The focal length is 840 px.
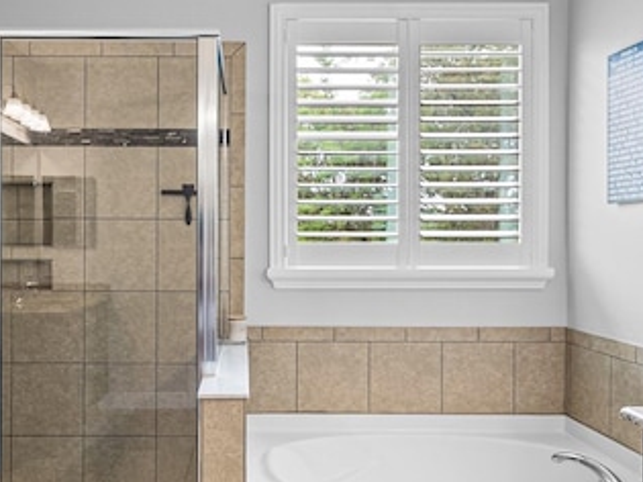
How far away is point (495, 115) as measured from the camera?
11.8 ft

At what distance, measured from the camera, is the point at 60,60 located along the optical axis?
251 cm

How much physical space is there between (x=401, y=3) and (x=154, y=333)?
5.98ft

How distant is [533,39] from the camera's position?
361cm

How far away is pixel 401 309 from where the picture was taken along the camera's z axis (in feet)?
11.7

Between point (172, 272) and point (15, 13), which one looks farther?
point (15, 13)

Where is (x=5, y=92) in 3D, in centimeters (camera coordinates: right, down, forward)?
(-97, -45, 250)

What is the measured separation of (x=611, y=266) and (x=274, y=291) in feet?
4.28

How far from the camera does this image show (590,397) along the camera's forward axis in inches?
133

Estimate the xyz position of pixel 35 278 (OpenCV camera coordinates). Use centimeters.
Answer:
(-89, 12, 253)

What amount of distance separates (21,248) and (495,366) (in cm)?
203

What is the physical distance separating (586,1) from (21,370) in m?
2.56

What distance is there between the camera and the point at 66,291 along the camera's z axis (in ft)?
8.31

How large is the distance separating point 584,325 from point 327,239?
1.08 metres

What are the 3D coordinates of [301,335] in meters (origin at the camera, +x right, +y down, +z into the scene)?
(-0.09, 0.40, 3.51)

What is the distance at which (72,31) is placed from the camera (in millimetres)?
2496

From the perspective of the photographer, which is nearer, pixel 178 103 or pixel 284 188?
pixel 178 103

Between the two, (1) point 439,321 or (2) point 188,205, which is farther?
(1) point 439,321

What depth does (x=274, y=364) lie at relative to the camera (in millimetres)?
3503

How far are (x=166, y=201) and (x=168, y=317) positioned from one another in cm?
36

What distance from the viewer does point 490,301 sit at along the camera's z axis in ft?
11.8
